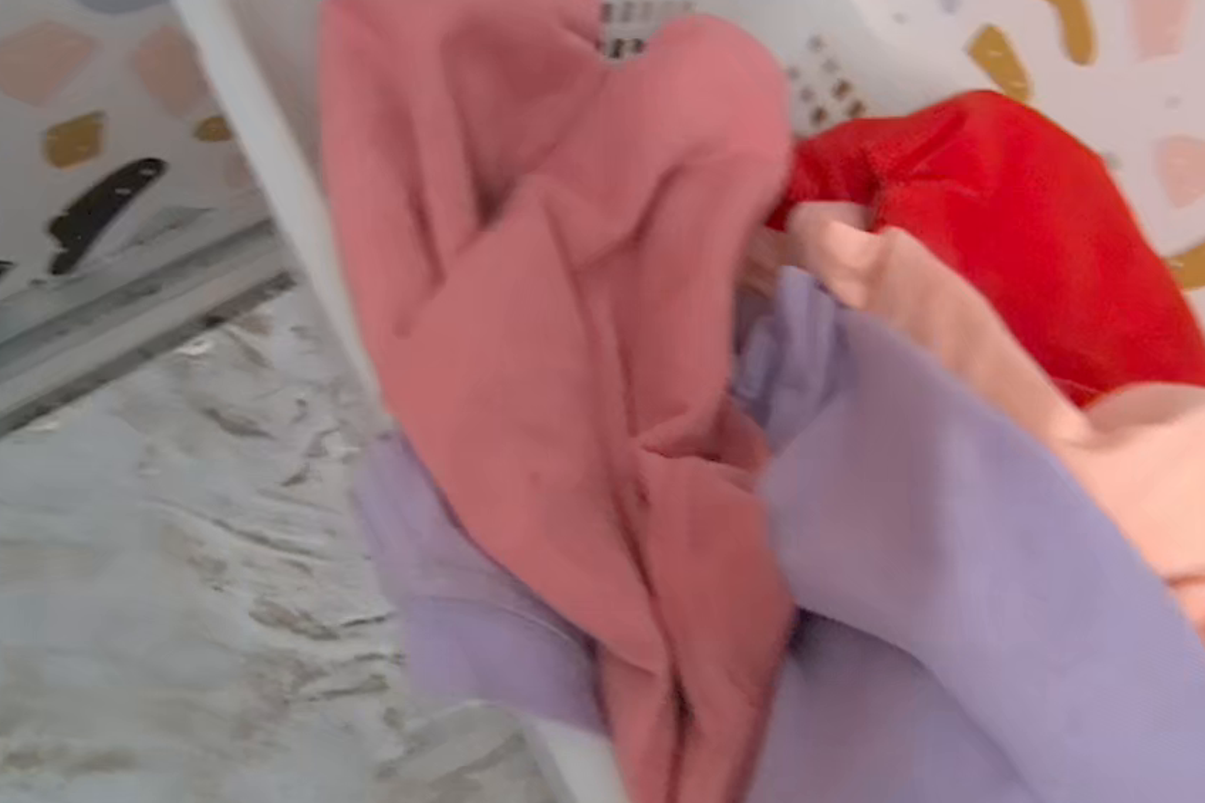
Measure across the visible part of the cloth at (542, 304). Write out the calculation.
Real size: about 10.3 cm
Endpoints: (354, 306), (730, 304)
Size in pixels = sqrt((730 - 354)^2 + (306 - 304)^2) = 376 px
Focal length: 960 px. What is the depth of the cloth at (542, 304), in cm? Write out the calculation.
Depth = focal length * real size / size in pixels = 960 * 10.3 / 376 = 26.3 cm
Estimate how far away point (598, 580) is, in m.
0.211
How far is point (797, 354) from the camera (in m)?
0.262
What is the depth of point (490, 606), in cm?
20.6
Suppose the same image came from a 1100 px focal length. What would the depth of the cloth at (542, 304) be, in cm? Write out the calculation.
Depth = focal length * real size / size in pixels = 1100 * 10.3 / 376 = 30.1 cm
